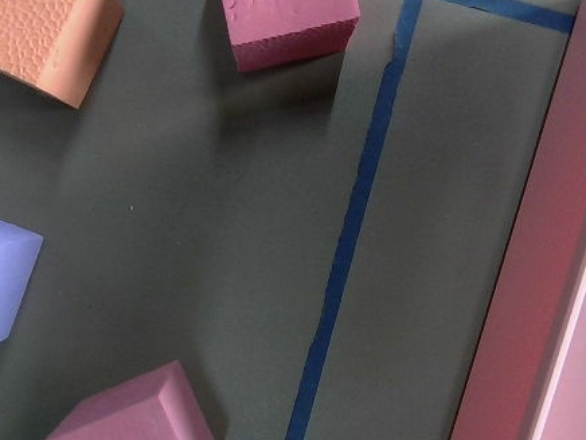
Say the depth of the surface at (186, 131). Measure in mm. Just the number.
334
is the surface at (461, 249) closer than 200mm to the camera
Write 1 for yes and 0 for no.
0
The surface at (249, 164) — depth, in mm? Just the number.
336
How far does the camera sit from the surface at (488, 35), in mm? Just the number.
337
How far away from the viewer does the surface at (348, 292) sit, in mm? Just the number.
339
